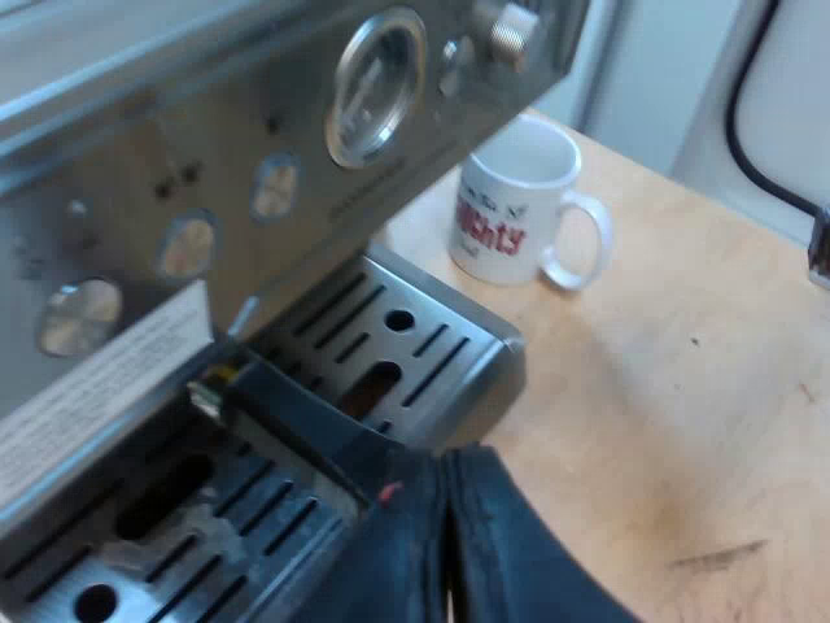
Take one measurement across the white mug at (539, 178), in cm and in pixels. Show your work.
Actual span ≈ 11.9 cm
Endpoints: (521, 285), (550, 121)
Span in the image = sqrt((550 - 521)^2 + (285 - 121)^2) = 167 px
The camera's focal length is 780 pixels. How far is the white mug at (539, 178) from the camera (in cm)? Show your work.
Depth = focal length * actual span / span in the image = 780 * 11.9 / 167 = 55.6 cm
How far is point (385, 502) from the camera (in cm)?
9.6
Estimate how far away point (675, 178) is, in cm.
135.6
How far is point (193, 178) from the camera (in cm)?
17.6
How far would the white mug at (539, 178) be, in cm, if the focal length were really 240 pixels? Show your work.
Depth = focal length * actual span / span in the image = 240 * 11.9 / 167 = 17.1 cm
